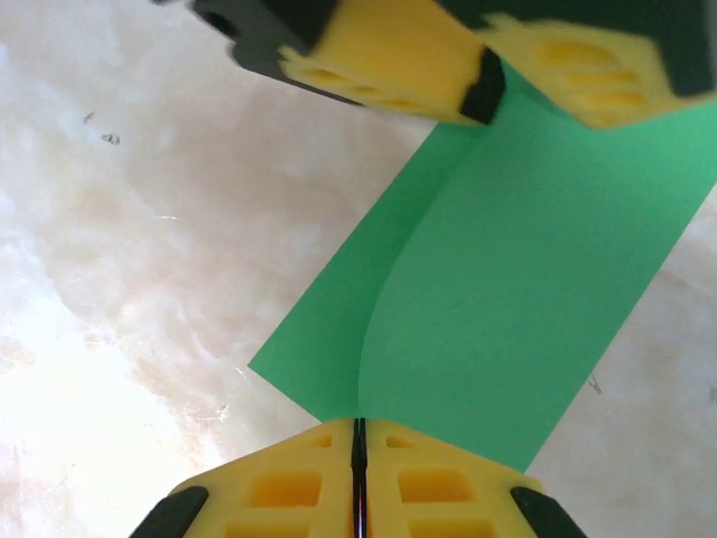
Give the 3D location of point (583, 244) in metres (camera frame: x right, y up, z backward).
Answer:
(0.081, 0.010, -0.158)

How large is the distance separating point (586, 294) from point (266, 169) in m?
0.120

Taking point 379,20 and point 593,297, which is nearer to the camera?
point 379,20

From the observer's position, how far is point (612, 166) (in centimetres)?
16.2

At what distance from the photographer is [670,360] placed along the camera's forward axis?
15.8 centimetres

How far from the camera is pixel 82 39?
0.473ft

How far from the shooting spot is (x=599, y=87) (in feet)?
0.216

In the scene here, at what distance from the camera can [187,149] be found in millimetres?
145

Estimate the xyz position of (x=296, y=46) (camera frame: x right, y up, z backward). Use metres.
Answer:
(-0.011, 0.040, -0.078)

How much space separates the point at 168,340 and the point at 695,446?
18.6 cm

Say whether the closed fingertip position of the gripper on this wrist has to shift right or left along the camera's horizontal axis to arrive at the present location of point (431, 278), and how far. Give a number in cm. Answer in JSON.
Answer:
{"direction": "right", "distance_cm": 2.4}

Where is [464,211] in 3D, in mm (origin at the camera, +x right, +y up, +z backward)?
(37, 22, -154)

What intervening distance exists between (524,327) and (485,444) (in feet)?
0.137

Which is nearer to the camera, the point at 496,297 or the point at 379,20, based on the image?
the point at 379,20

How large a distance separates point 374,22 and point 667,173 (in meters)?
0.137

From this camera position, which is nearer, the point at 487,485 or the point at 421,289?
the point at 487,485

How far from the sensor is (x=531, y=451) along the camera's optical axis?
14.9 centimetres

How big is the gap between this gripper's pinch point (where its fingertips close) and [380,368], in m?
0.053

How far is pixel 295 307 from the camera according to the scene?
0.144 m

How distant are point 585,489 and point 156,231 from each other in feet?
0.552

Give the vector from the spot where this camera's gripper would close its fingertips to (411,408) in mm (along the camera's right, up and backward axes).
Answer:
(17, -9, -53)

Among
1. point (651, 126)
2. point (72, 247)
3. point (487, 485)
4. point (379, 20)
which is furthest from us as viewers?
point (651, 126)

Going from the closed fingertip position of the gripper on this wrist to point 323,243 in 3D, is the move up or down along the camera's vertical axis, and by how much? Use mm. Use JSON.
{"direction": "up", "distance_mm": 45}

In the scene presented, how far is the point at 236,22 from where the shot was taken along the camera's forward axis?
7.8 centimetres

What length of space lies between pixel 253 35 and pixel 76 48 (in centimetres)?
10.2

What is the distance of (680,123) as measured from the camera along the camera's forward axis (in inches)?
6.55

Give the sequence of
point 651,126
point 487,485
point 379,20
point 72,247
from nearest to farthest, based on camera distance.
point 487,485, point 379,20, point 72,247, point 651,126
